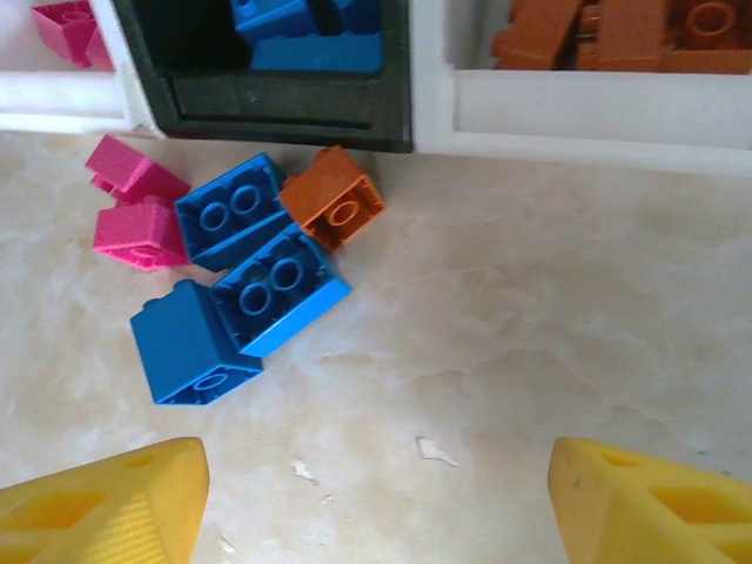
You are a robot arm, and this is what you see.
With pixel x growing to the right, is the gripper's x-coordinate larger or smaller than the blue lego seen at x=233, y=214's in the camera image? larger
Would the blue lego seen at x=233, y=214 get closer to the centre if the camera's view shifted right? no
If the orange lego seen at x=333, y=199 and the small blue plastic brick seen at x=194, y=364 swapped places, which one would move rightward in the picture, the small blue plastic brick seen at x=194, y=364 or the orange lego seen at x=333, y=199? the small blue plastic brick
